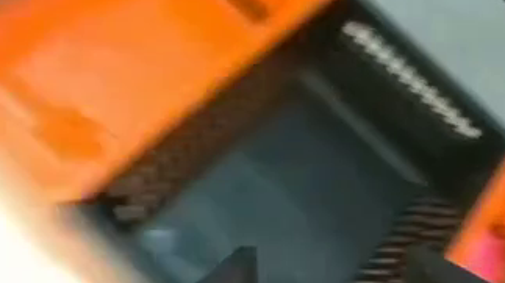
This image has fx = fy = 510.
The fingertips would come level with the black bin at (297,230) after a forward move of 11.5 centimeters.
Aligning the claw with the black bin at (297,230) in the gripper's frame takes 0.4 centimeters to the left and 5.1 centimeters down.
